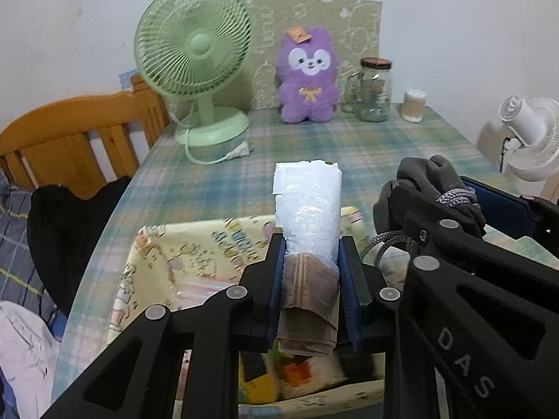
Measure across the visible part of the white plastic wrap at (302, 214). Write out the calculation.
Real size ~ 2.9 cm
Edges: (275, 214), (339, 216)
Size in the image = sqrt((339 - 275)**2 + (216 - 214)**2) = 64 px
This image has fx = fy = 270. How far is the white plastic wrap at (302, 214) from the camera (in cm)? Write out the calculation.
Depth = focal length * real size / size in the image = 270 * 2.9 / 64 = 12.2 cm
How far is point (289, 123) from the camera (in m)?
0.60
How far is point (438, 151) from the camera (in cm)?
49.9
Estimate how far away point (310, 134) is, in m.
0.55
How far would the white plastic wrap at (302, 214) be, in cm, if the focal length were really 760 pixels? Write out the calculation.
Depth = focal length * real size / size in the image = 760 * 2.9 / 64 = 34.4 cm
